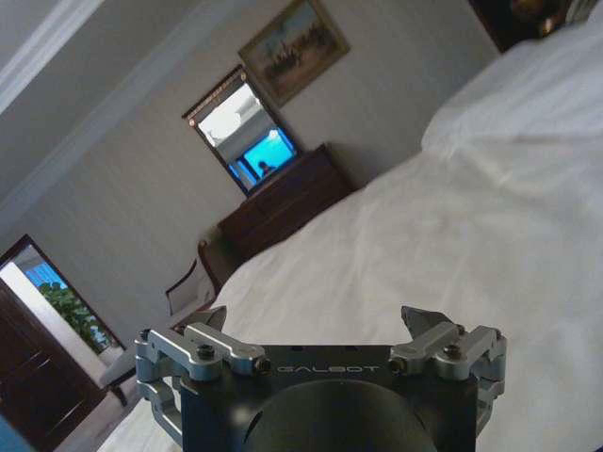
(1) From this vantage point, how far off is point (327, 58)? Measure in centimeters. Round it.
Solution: I'd say 322 cm.
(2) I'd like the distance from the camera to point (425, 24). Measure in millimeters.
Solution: It's about 3043 mm away.
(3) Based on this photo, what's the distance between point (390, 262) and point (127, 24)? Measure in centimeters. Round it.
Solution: 308 cm
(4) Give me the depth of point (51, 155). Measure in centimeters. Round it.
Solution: 367 cm from the camera.
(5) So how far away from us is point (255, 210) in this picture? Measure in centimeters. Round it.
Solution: 314 cm from the camera.
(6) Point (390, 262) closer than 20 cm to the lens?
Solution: Nope.
